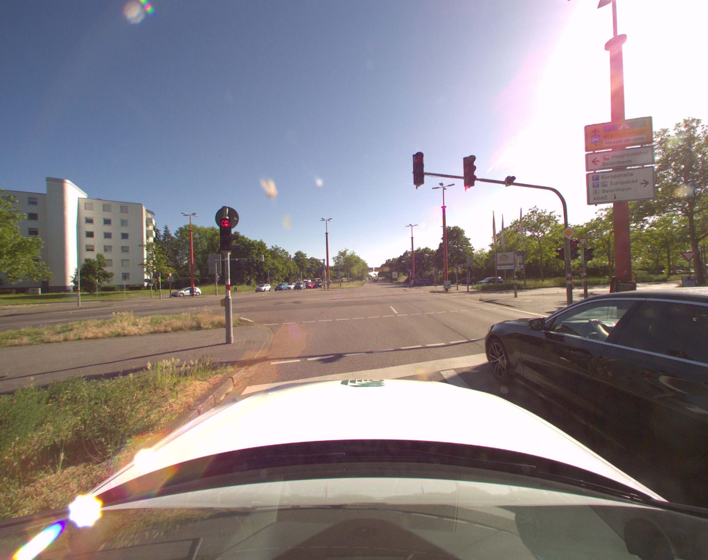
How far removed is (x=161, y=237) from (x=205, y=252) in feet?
55.4

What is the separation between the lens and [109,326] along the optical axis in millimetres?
8812

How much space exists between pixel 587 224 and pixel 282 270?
6958cm

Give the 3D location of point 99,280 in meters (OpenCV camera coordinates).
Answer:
(-42.41, 0.42, 43.21)

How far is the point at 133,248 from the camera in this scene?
56.1 meters

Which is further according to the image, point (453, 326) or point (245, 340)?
point (453, 326)

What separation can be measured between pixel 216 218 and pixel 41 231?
7038cm

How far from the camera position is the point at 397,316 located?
37.1 ft

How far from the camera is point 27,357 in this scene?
241 inches

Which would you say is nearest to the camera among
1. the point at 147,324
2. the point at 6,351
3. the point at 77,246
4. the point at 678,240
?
the point at 6,351

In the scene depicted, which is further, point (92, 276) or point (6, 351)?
point (92, 276)

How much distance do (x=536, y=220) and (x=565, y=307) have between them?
4188cm

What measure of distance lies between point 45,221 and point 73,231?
530cm

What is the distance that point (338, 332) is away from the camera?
8.02 m

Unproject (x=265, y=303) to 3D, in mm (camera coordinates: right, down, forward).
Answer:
(-6954, 1814, 19755)

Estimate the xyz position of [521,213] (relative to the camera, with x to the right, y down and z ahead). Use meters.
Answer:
(20.60, -8.11, 33.63)

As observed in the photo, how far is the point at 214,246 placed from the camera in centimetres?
7625

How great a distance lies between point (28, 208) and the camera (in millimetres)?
48670

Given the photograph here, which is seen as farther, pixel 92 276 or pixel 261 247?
pixel 261 247

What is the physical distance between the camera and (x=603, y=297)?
8.01 feet

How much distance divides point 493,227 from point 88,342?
38.0 metres

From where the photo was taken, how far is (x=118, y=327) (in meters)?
8.79

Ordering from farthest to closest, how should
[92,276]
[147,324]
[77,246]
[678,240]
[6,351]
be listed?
1. [77,246]
2. [92,276]
3. [678,240]
4. [147,324]
5. [6,351]
